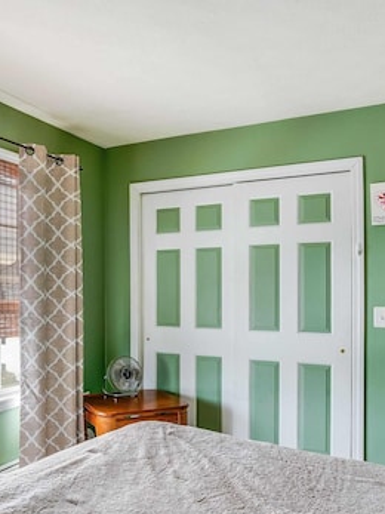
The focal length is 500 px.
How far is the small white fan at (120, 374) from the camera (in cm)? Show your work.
Edges: (123, 356), (123, 396)
Physical size: about 28.8 cm
Apparent size = 396 - 356 = 40 px
Depth = focal length * physical size / apparent size = 500 * 28.8 / 40 = 360.0 cm
